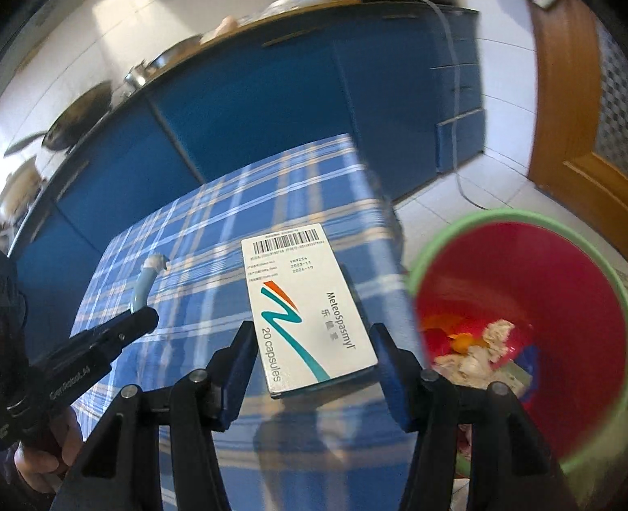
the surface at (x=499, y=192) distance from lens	85 centimeters
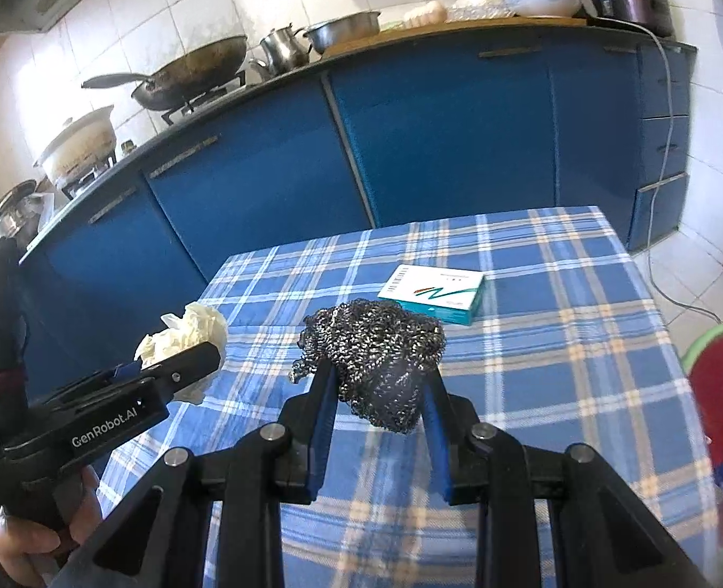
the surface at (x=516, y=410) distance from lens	20 centimeters
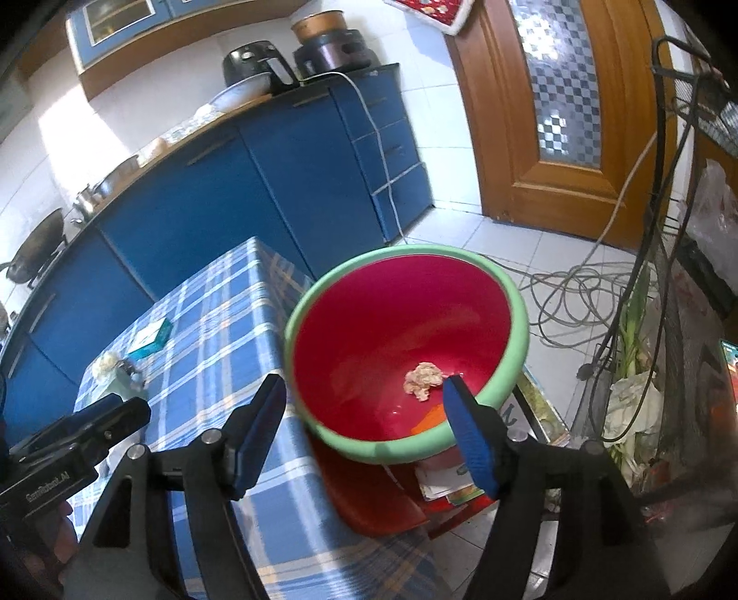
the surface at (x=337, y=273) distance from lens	34 centimeters
